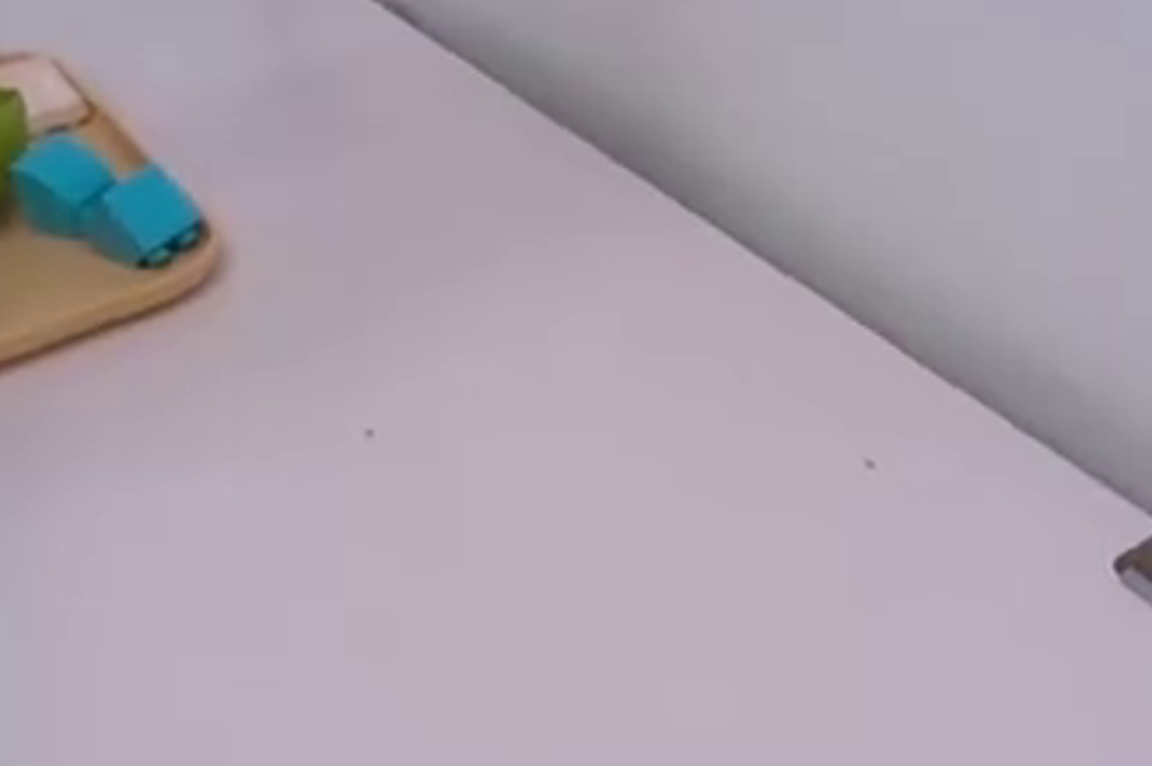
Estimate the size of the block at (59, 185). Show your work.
Real span ≈ 3.9 cm
Opposite edges: (29, 217), (93, 152)
Apparent span = √((93 - 29)² + (217 - 152)²) = 91 px
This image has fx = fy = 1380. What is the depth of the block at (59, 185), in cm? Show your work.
Depth = focal length × real span / apparent span = 1380 × 3.9 / 91 = 59.1 cm
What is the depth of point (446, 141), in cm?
64.6
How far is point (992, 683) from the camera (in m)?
0.390
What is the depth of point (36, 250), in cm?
58.7
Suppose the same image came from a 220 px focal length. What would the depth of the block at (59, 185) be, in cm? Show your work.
Depth = focal length × real span / apparent span = 220 × 3.9 / 91 = 9.4 cm
